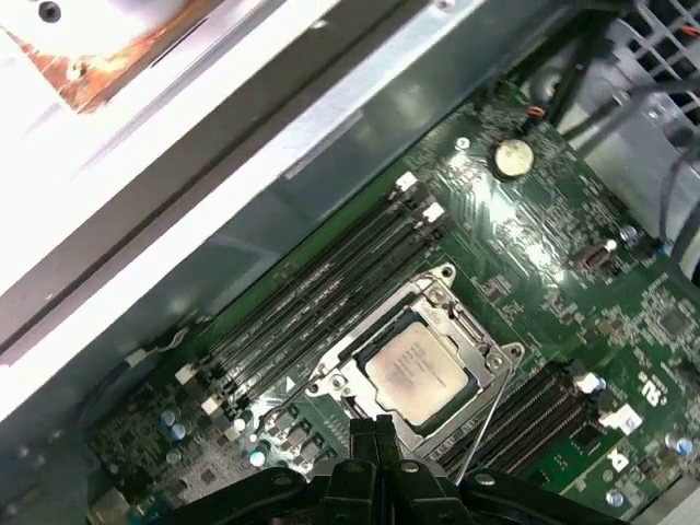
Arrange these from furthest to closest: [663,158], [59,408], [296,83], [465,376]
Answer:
1. [663,158]
2. [465,376]
3. [59,408]
4. [296,83]

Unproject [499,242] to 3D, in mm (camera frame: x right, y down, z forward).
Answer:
(81, -13, 232)

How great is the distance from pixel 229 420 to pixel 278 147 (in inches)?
6.89

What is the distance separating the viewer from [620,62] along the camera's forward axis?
247 mm

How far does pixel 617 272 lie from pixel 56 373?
0.802ft

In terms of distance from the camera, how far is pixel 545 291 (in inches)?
9.10

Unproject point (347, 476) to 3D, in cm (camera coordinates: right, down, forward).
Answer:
(0.0, 4.8, 9.9)

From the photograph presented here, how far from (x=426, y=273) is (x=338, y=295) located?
0.047 m

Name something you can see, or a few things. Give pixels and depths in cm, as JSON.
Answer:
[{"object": "bare rod", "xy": [482, 429], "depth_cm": 22.7}]

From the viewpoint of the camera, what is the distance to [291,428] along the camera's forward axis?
230mm

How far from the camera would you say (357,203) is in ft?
0.762

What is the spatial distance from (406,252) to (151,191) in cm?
16.3

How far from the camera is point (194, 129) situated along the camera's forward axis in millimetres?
84

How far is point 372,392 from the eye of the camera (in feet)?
0.736

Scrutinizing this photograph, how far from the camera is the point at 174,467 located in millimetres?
232

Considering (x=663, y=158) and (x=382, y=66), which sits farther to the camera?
(x=663, y=158)

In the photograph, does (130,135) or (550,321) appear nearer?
(550,321)

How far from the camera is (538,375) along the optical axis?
227 millimetres
